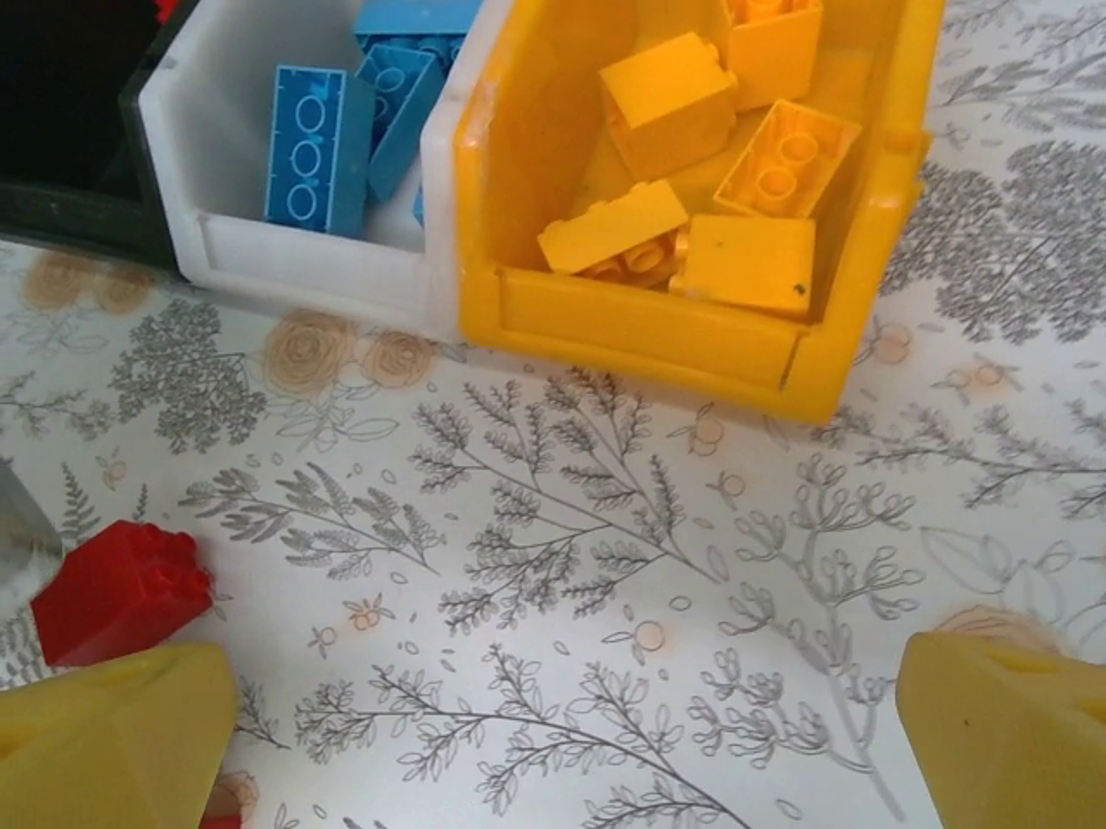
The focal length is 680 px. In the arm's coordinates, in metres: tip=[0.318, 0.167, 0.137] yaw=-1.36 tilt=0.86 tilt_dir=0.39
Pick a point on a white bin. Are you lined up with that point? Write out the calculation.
White bin: pixel (313, 259)
Going straight down, the gripper lands at: (644, 686)
Error right in the picture ~ -0.102 m
Error up in the picture ~ 0.139 m
Picture right, in the arm's axes = (cos(yaw), sin(yaw)) = (cos(-1.36), sin(-1.36)) = (0.209, -0.978)
Picture up, in the arm's axes = (-sin(yaw), cos(yaw)) = (0.978, 0.209)
Move = error right * picture right + error up * picture up = -0.102 * (0.209, -0.978) + 0.139 * (0.978, 0.209) = (0.115, 0.129) m
Goal = tip + move = (0.318, 0.167) + (0.115, 0.129) = (0.433, 0.296) m
Distance to move = sqrt(0.115**2 + 0.129**2) = 0.173 m
Lined up (within 0.02 m)? 0.173 >= 0.02, so no
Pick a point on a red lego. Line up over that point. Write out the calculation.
Red lego: pixel (120, 589)
Going straight down, the gripper lands at: (644, 686)
Error right in the picture ~ -0.164 m
Error up in the picture ~ 0.031 m
Picture right, in the arm's axes = (cos(yaw), sin(yaw)) = (cos(-1.36), sin(-1.36)) = (0.209, -0.978)
Picture up, in the arm's axes = (-sin(yaw), cos(yaw)) = (0.978, 0.209)
Move = error right * picture right + error up * picture up = -0.164 * (0.209, -0.978) + 0.031 * (0.978, 0.209) = (-0.004, 0.167) m
Goal = tip + move = (0.318, 0.167) + (-0.004, 0.167) = (0.314, 0.334) m
Distance to move = sqrt((-0.004)**2 + 0.167**2) = 0.167 m
Lined up already (within 0.02 m)? 0.167 >= 0.02, so no
